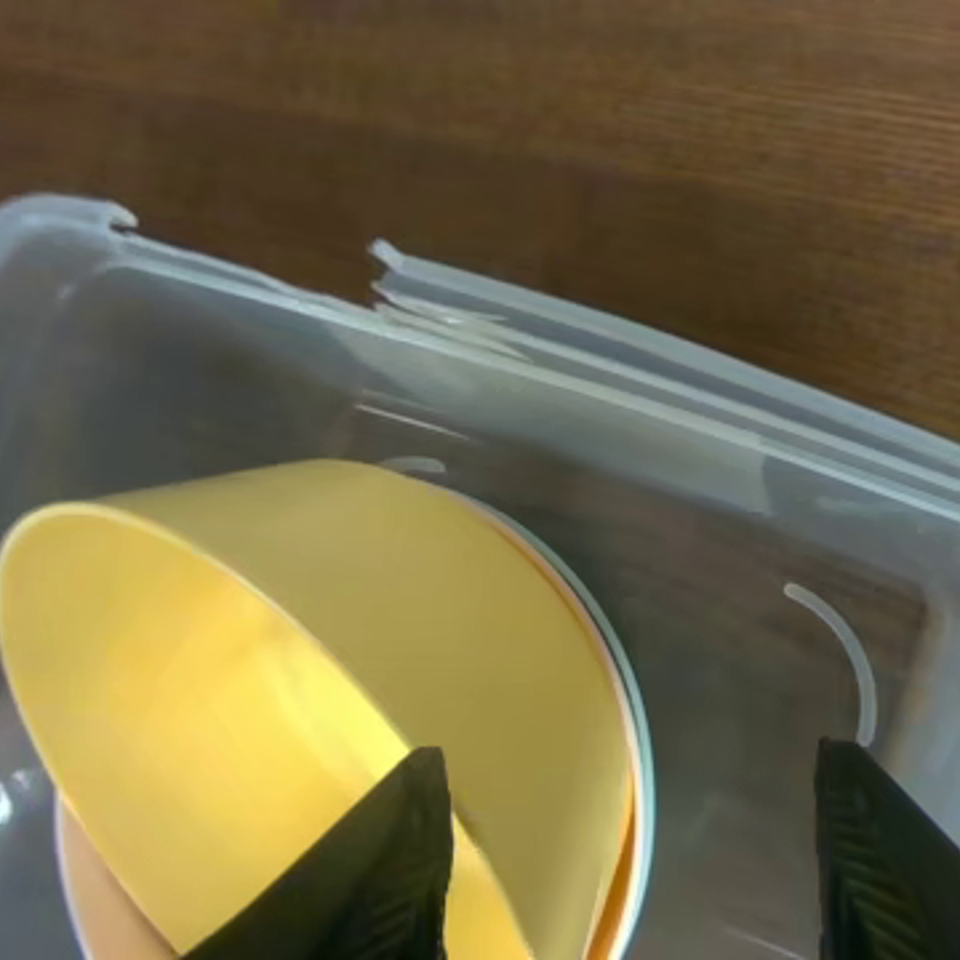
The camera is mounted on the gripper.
gripper advance to level with the container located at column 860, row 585	96 mm.
L/R of the container w.r.t. gripper	Right.
